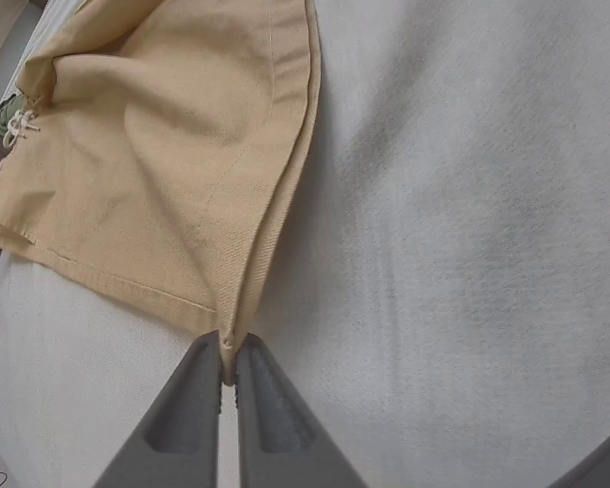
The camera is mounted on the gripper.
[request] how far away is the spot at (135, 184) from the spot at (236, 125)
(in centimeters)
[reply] That's roughly 7.7 cm.
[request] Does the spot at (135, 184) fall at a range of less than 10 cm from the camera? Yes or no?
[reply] no
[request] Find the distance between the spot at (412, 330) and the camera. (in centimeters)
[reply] 9.6 cm from the camera.
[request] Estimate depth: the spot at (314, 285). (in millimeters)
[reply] About 112 mm.
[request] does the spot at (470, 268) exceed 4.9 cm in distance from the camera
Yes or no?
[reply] yes
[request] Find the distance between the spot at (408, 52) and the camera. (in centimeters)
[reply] Around 10.3 cm.
